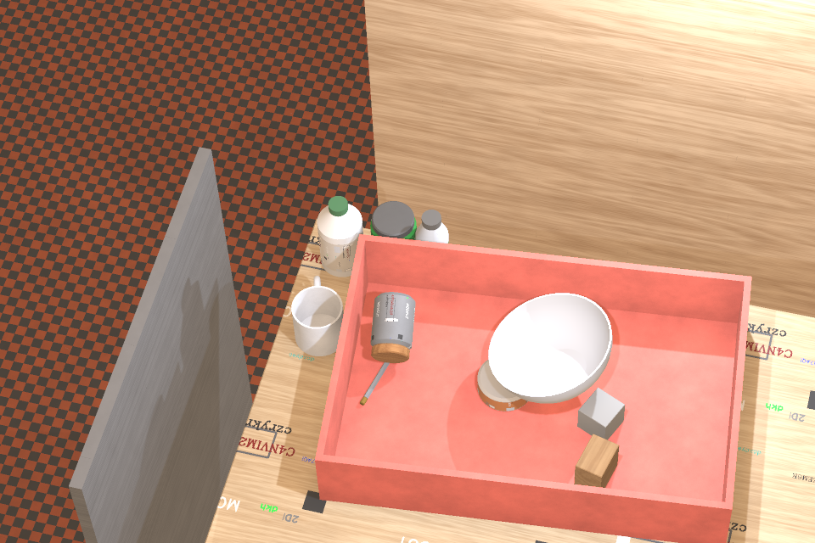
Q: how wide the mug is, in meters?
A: That'd be about 0.08 m.
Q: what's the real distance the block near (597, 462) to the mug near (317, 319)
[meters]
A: Around 0.52 m.
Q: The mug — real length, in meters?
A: It's about 0.12 m long.
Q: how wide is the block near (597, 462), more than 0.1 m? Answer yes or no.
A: no
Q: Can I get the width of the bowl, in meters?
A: I'd put it at 0.19 m.
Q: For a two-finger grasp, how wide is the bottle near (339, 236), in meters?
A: Something like 0.06 m.
